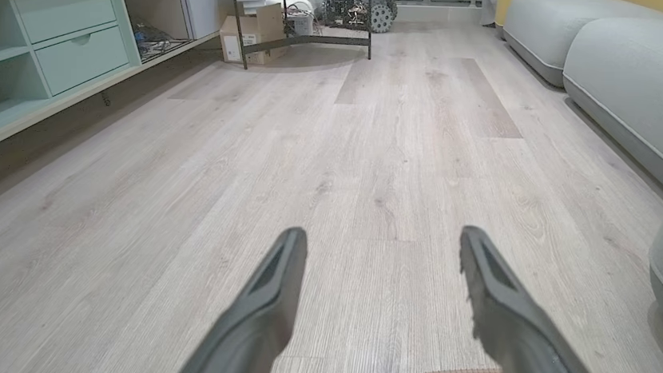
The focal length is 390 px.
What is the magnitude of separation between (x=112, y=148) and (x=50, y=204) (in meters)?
0.33

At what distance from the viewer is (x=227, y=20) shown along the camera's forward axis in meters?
2.26

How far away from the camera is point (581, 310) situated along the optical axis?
66.4cm

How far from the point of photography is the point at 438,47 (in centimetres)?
261.9

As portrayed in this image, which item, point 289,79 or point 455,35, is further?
point 455,35

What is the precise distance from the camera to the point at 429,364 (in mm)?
606

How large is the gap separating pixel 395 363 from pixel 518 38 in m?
2.25

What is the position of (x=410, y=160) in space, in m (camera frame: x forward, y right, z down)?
(1.220, 0.250, -0.082)

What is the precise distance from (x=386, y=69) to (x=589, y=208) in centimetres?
148.0

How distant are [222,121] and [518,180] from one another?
110.8cm

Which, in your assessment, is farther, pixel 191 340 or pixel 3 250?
pixel 3 250

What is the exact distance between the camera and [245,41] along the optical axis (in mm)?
2190

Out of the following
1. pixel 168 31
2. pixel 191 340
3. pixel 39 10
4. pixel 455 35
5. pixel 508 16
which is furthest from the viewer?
pixel 455 35

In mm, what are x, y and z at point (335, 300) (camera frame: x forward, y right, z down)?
(746, 8, 217)

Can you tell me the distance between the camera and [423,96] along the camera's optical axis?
68.64 inches

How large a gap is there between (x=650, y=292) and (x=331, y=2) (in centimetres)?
321.1

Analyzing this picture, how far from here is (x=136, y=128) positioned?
155.4 centimetres

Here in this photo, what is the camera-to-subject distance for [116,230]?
100.3 cm

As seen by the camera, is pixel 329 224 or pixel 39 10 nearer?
pixel 329 224

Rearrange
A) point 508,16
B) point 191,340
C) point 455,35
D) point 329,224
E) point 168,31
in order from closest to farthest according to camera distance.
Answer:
point 191,340 < point 329,224 < point 168,31 < point 508,16 < point 455,35

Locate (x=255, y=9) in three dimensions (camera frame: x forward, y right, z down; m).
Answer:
(2.129, -0.395, -0.926)

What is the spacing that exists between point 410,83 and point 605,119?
931 millimetres

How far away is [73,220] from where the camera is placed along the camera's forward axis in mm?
1056
